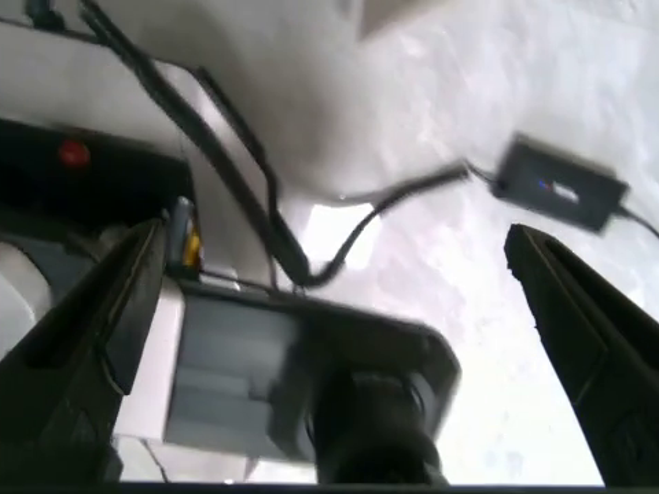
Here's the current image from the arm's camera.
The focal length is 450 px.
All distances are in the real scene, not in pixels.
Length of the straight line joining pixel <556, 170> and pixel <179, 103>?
That's roughly 0.563 meters.
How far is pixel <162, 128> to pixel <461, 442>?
0.890 meters or so.
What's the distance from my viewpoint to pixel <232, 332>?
It's 0.325 meters away.
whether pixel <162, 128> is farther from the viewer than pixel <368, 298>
No
